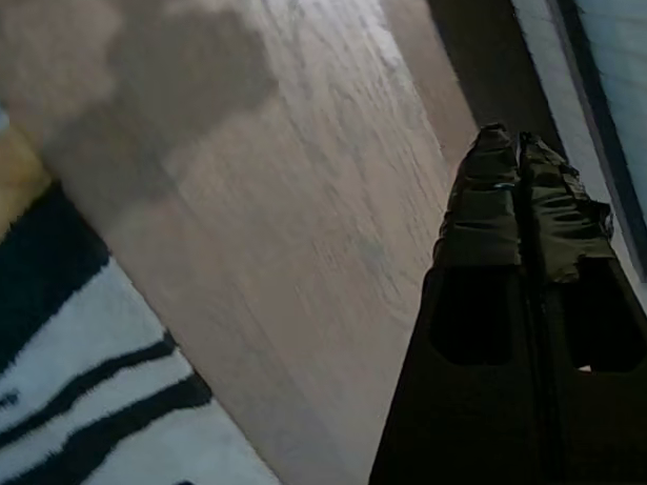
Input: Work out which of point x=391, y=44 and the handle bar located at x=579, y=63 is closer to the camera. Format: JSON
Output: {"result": "handle bar located at x=579, y=63"}
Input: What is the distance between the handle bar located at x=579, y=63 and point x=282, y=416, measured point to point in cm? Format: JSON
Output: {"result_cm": 55}
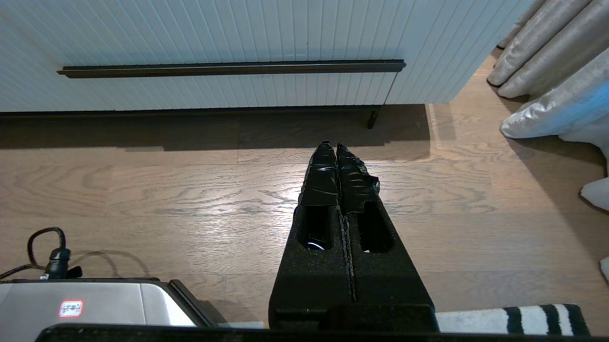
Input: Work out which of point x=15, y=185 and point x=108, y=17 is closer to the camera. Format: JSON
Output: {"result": "point x=108, y=17"}
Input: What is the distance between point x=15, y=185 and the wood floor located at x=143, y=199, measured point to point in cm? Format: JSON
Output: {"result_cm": 33}
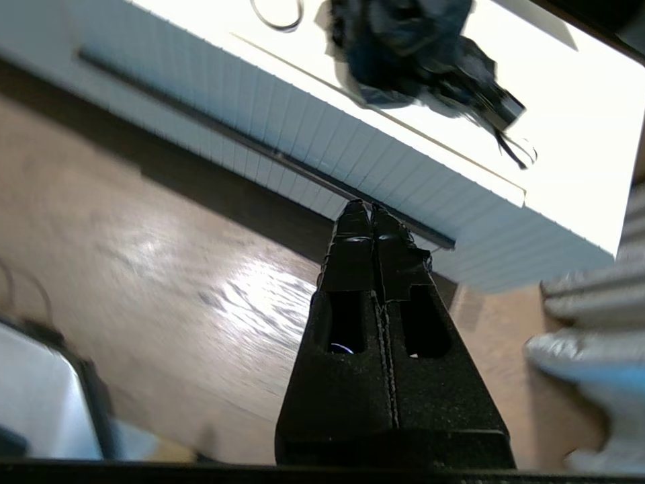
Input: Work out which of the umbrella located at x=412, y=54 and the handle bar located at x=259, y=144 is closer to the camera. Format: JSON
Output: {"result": "umbrella"}
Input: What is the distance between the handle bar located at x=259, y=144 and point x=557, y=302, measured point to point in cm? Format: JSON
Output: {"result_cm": 72}
